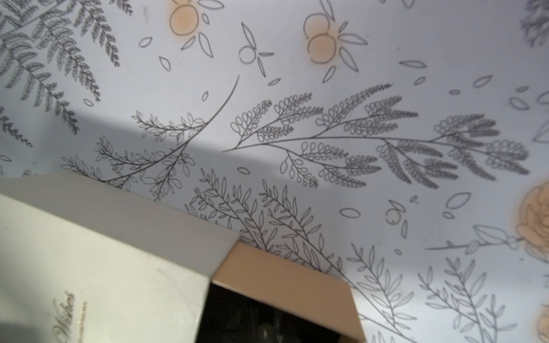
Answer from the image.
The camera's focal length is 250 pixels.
> Estimate the distance that separates the spot at (470, 174) and the spot at (158, 6). [cm]
13.8 centimetres
> Tell me how far into the scene the spot at (389, 286) sits, measured from the camera. [cm]
10.4 centimetres
> What margin of depth does the spot at (0, 2) have over the spot at (423, 7)? [cm]
2.2 centimetres
> Range to the spot at (305, 156)? [cm]
10.2 centimetres
> How far is it from the spot at (305, 156) over to the spot at (276, 5)? [cm]
5.5 centimetres
